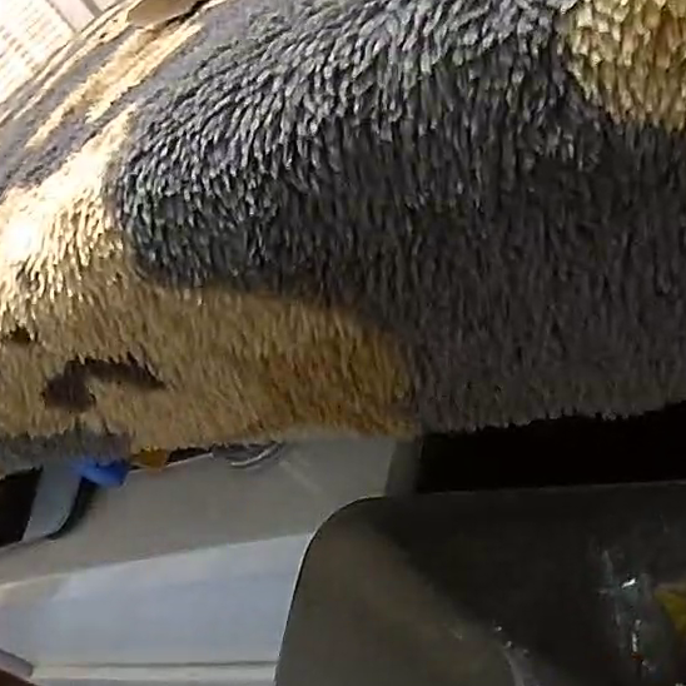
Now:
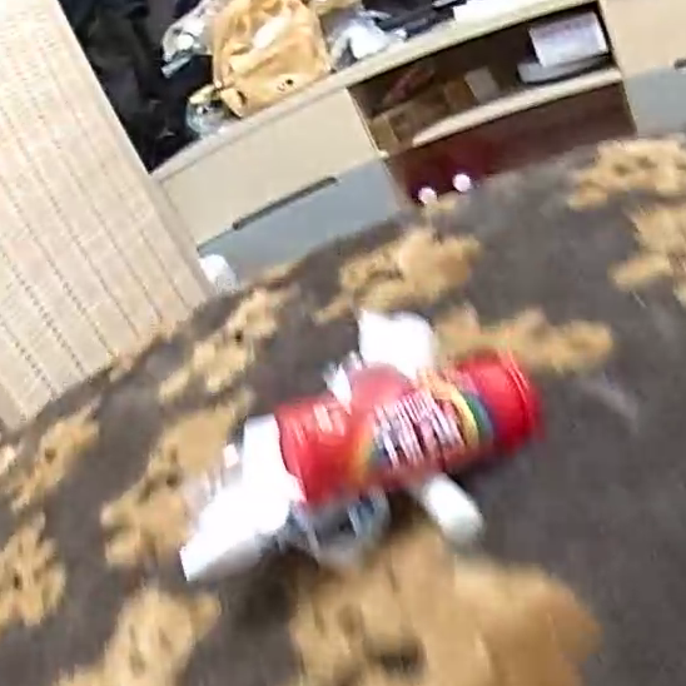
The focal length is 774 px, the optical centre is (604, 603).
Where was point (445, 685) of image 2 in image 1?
out of view
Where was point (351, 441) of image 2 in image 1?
out of view
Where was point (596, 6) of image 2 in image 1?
out of view
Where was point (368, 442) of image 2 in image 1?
out of view
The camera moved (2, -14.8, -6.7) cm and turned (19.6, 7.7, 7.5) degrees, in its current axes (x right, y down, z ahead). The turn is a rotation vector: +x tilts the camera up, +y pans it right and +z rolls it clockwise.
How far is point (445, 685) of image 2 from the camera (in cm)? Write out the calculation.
In image 1: out of view, so can't triangulate
Estimated depth ≈ 21.7 cm
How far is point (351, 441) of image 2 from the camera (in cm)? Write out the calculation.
In image 1: out of view, so can't triangulate
Estimated depth ≈ 24.1 cm
